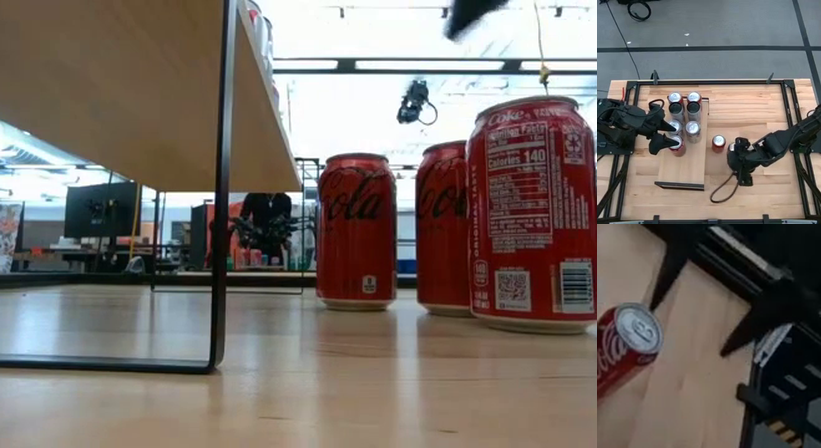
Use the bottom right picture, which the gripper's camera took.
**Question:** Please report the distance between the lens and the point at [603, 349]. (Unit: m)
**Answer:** 0.428 metres

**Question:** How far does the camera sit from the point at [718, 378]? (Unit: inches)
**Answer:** 26.0 inches

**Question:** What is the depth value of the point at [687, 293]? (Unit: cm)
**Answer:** 70.9 centimetres

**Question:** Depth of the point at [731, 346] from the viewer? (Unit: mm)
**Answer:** 397 millimetres

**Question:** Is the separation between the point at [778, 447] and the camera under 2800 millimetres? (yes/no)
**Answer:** yes

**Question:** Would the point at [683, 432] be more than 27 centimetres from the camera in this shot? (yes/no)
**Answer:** yes

